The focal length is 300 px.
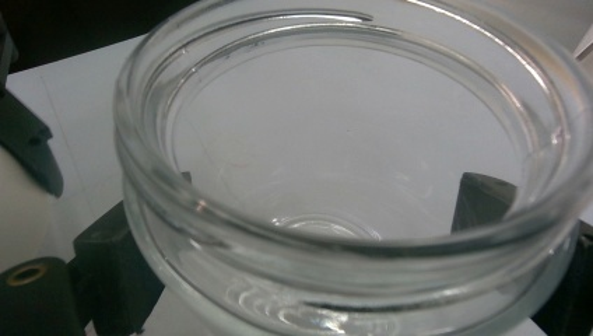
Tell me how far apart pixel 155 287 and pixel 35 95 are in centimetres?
37.7

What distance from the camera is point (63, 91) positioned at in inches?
13.21

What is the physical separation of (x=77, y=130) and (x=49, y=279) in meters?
0.294

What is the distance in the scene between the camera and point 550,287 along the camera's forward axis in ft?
0.225

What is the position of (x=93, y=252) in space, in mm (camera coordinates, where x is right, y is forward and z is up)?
(-40, 60, -17)

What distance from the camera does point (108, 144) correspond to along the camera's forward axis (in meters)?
0.277

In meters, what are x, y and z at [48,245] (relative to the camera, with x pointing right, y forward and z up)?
(-0.174, 0.212, -0.054)

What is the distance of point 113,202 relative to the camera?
9.21 inches

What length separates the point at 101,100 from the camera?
1.059ft

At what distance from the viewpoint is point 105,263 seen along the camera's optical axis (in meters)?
0.061

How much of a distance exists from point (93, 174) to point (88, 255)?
0.233 m

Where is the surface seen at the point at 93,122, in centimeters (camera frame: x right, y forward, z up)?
(-20.1, 29.9, 4.6)

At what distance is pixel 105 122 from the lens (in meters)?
0.299

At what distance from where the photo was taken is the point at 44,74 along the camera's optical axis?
0.360 m

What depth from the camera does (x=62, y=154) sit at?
0.272 meters

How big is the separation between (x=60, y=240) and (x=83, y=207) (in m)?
0.028

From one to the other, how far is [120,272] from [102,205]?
0.204 m
